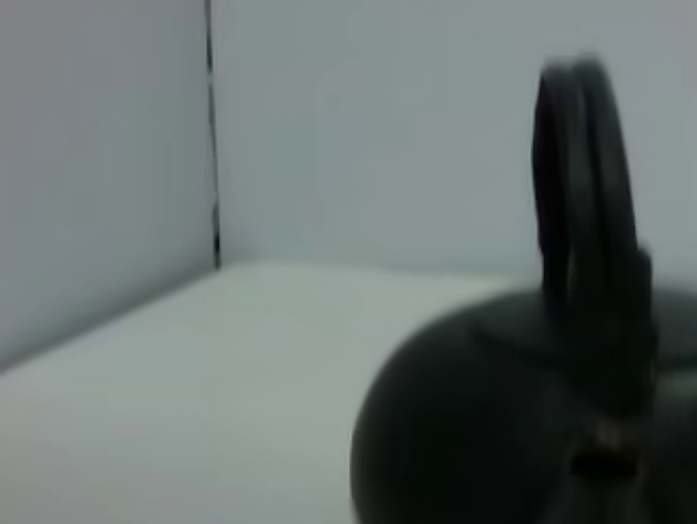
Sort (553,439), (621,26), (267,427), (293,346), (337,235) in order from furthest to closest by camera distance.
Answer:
(337,235), (621,26), (293,346), (267,427), (553,439)

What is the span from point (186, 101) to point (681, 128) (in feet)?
0.88

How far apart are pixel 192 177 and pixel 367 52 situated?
123 millimetres

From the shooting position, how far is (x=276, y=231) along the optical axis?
78.7cm

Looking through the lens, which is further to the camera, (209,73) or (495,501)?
(209,73)

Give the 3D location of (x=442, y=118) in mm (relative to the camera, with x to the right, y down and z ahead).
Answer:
(51, -80, 736)

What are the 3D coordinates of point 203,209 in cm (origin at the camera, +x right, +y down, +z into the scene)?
(-8.6, -3.1, 77.2)

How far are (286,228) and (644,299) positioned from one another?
488 mm

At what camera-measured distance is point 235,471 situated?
0.47 m

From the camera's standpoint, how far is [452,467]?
0.31 metres

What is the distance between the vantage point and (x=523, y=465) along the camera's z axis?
29.9 centimetres

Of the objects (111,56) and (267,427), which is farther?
(111,56)

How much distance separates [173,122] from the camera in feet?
2.40

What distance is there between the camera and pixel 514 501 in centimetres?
29.8

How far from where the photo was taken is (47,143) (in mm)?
617

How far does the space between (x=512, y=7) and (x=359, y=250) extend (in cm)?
16.4

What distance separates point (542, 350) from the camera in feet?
1.05

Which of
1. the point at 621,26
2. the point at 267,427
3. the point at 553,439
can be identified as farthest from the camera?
the point at 621,26

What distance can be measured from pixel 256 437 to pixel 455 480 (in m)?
0.20

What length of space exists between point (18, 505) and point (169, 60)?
34.1 cm

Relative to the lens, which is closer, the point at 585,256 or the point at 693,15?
the point at 585,256

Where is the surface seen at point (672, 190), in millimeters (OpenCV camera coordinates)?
(169, -37, 711)

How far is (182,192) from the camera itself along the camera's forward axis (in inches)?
29.34
